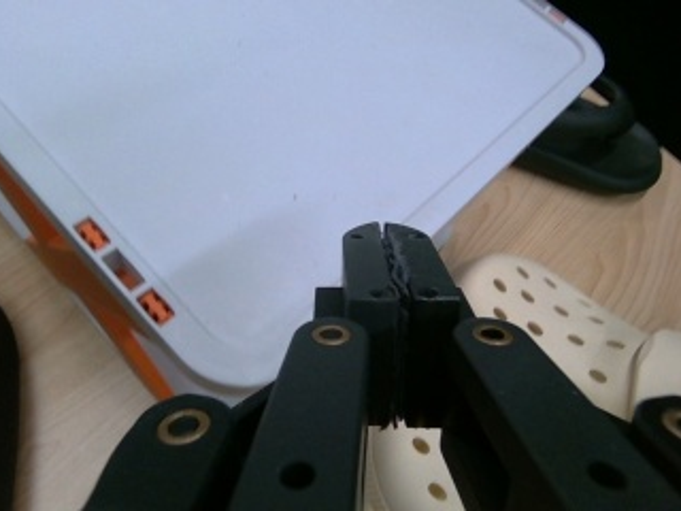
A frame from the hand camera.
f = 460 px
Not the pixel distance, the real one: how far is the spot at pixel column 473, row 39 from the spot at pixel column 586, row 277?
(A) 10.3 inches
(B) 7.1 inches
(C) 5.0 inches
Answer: (A)
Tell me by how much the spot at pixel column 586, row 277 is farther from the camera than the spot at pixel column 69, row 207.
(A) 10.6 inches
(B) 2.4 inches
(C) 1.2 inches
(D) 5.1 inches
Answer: (A)
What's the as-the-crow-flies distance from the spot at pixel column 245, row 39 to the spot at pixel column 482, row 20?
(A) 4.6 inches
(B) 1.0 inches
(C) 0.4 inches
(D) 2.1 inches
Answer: (A)
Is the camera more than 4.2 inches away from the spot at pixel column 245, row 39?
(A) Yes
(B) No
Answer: (A)
